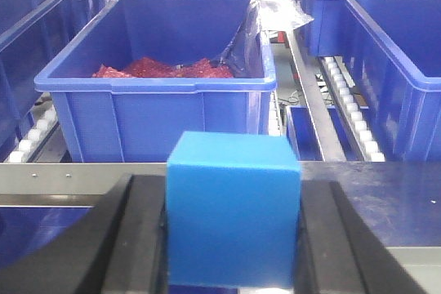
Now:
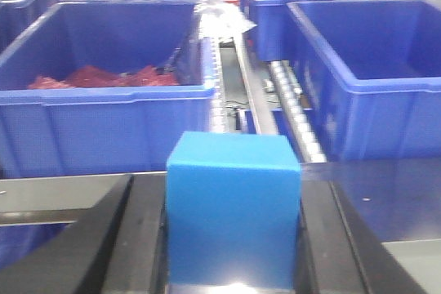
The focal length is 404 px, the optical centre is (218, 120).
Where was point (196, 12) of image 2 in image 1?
[253, 6]
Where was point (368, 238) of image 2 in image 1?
on the gripper
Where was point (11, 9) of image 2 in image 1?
[73, 0]
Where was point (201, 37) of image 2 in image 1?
[258, 30]
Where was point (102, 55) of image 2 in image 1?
[157, 47]
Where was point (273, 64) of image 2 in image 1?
[326, 59]
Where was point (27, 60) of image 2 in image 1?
[91, 49]
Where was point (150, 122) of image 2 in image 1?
[210, 113]
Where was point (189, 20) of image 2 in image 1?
[244, 13]
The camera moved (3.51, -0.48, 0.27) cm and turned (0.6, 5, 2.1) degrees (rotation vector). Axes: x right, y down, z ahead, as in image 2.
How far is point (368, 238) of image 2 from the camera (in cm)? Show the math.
Same point in image 1: it moves with the camera, so can't triangulate
Depth ≈ 9.1 cm
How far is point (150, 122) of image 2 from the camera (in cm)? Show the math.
Same point in image 1: (210, 113)
Lens distortion: small
Corrected for the turn = (210, 113) rotated by (-0.6, -5, -2.1) degrees = (174, 118)
Parallax in x = 174 - 150 = 24 px
Pixels from centre = 174 - 218 = -44 px
Depth = (focal length * move right - pixels from centre * move ahead) / parallax = (404 * 3.51 - (-44) * 0.27) / 24 = (1418.04 - (-11.88)) / 24 = 1429.92 / 24 = 59.6 cm
